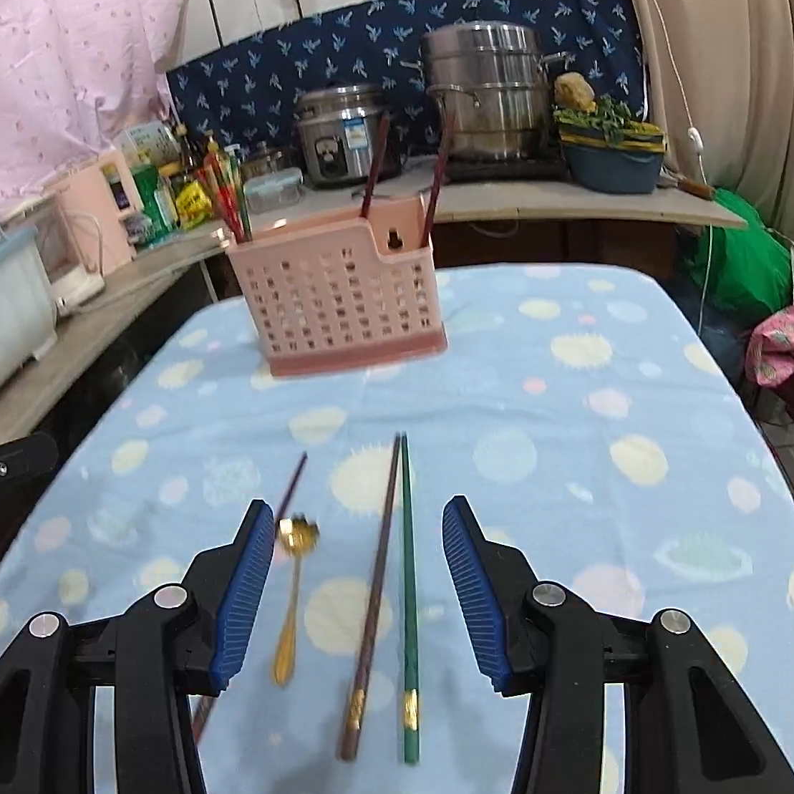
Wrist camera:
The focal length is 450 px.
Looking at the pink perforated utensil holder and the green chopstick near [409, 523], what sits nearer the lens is the green chopstick.
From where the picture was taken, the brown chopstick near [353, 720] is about 18.6 centimeters away.
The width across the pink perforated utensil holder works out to 17.8 centimeters.
